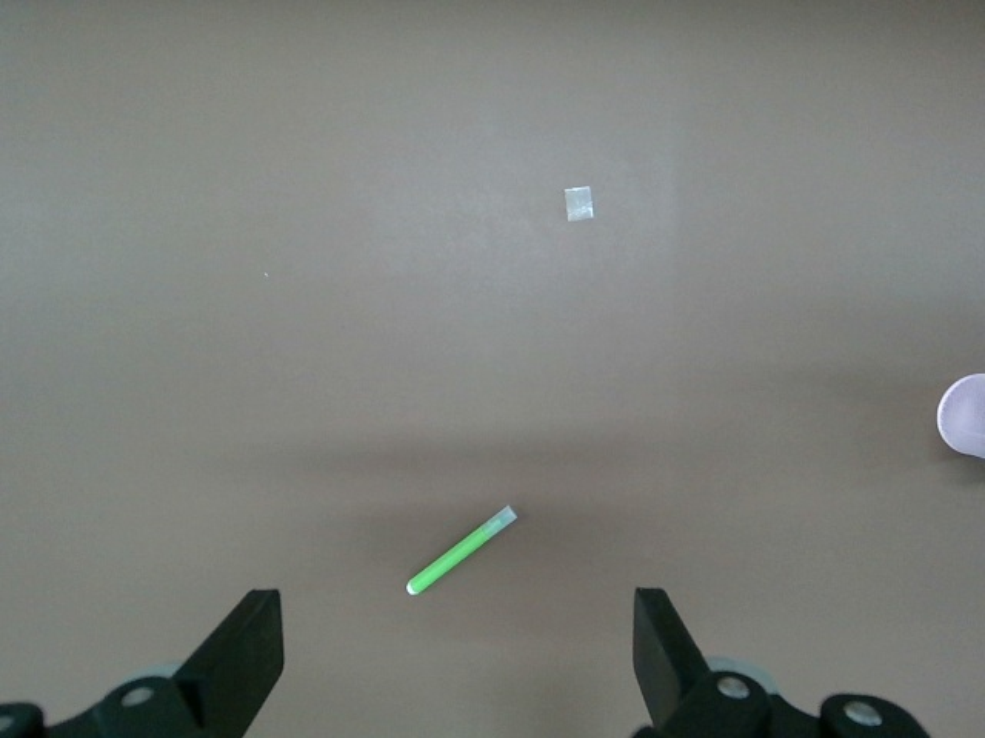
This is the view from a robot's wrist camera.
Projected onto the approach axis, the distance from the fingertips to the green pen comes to 41.2cm.
